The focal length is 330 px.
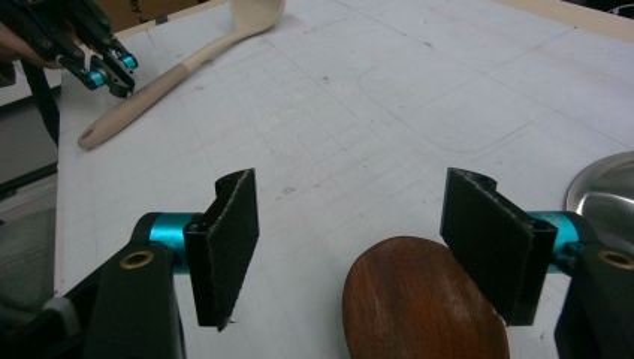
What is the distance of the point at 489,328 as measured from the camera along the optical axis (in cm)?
14.2

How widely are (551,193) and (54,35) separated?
412mm

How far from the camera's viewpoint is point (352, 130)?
0.265m

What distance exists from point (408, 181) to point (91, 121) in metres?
0.323

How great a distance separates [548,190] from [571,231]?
0.507 ft

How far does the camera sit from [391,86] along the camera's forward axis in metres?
0.299

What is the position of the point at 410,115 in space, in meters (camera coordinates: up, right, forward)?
(0.052, 0.077, 0.267)

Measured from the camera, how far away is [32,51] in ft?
0.949

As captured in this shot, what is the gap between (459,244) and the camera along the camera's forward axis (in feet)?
0.308

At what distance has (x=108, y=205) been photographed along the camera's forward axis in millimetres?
248

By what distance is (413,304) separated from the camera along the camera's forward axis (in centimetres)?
15.7

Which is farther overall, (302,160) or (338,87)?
(338,87)

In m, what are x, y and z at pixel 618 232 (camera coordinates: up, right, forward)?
(-0.029, 0.163, 0.174)

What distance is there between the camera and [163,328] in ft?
0.161

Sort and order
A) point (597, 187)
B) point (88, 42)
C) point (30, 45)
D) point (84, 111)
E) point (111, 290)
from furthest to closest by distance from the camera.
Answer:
point (84, 111) > point (88, 42) > point (30, 45) > point (597, 187) > point (111, 290)

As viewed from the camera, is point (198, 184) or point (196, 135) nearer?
point (198, 184)

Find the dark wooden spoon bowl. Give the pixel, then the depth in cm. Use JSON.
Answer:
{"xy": [422, 304], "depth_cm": 15.7}

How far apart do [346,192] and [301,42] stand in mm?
242
